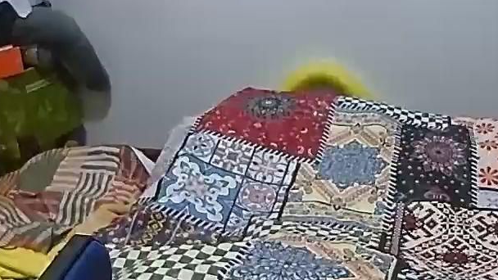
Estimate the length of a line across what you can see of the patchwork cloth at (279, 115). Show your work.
Real size ≈ 21.5 cm
Edge pixels: (223, 100), (324, 128)
Size in pixels = √((324 - 223)² + (128 - 100)²) = 105 px
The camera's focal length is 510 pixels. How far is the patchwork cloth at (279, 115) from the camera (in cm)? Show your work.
Depth = focal length × real size / size in pixels = 510 × 21.5 / 105 = 104.4 cm
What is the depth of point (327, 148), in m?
0.931
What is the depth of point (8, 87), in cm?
151.6
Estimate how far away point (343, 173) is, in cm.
87.2
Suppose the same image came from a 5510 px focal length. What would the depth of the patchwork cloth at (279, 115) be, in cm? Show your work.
Depth = focal length × real size / size in pixels = 5510 × 21.5 / 105 = 1128.2 cm
